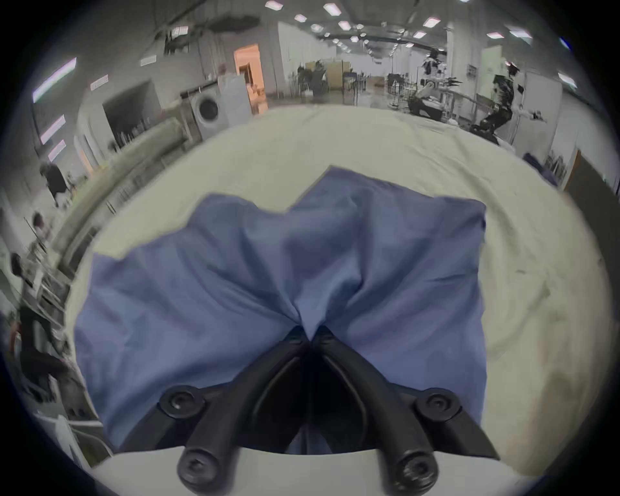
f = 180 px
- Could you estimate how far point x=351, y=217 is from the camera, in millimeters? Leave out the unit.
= 189
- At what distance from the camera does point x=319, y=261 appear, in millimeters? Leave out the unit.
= 167
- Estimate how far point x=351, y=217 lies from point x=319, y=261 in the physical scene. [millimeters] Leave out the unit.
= 61
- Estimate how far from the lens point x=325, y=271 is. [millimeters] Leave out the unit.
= 162
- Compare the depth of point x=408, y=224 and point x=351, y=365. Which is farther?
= point x=408, y=224
